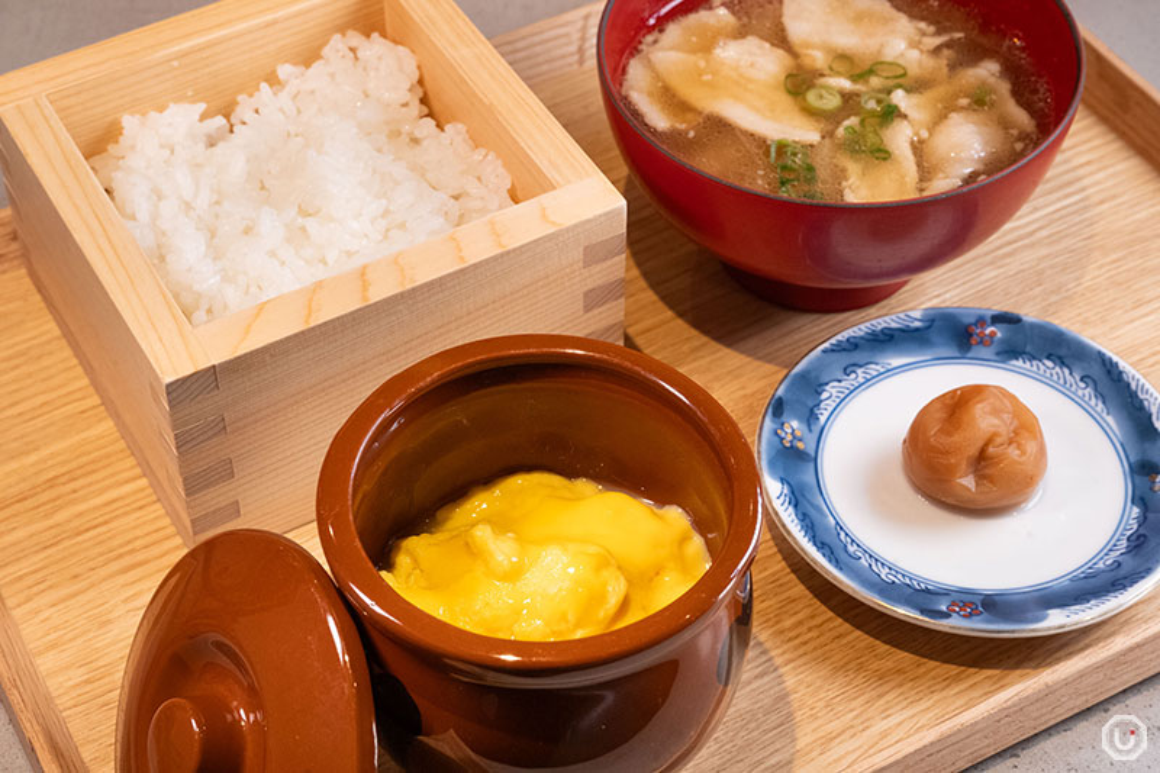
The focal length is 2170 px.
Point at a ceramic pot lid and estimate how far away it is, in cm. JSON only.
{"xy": [245, 667], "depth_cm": 43.3}
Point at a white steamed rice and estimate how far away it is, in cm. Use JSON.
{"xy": [296, 177], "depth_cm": 56.0}
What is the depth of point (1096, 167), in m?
0.640
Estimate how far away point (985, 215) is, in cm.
53.5
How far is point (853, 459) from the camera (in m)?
0.539
